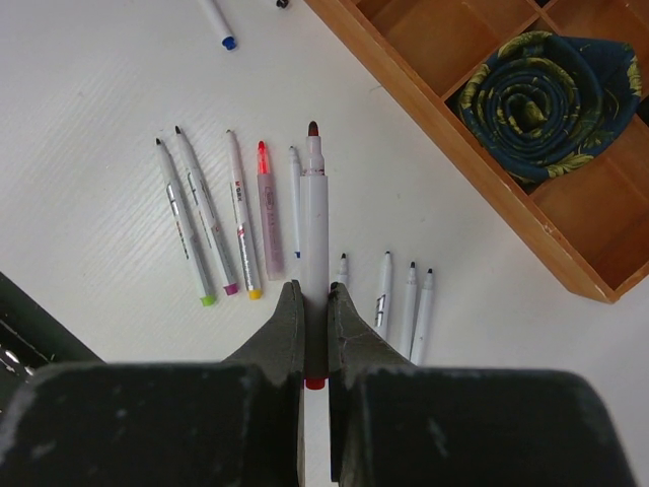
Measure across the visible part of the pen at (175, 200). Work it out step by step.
Actual size ≈ 13.4 cm
Edges: (156, 138), (208, 304)
Size in the image = √((208 - 156)² + (304 - 138)²) = 174 px
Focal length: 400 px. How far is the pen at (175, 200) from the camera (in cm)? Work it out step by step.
Depth = focal length × actual size / size in the image = 400 × 13.4 / 174 = 30.8 cm
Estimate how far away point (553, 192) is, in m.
0.294
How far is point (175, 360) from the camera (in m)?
0.312
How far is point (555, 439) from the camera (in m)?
0.031
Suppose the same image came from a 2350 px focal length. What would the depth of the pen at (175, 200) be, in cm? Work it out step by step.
Depth = focal length × actual size / size in the image = 2350 × 13.4 / 174 = 181.0 cm
